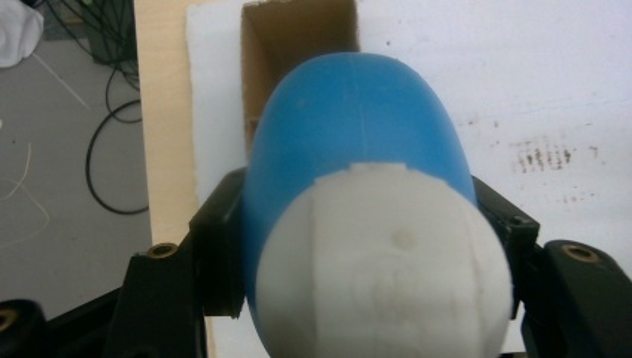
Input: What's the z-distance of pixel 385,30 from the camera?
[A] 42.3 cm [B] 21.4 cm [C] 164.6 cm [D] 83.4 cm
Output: [A]
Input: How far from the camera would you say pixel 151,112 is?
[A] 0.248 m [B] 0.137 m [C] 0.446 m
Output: [C]
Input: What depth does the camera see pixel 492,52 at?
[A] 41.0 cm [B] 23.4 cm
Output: [A]
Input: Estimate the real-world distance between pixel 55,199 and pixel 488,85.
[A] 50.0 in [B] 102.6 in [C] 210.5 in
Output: [A]
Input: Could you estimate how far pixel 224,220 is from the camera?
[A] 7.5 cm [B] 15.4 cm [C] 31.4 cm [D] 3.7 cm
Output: [A]
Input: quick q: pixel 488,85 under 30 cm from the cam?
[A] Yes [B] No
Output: [B]
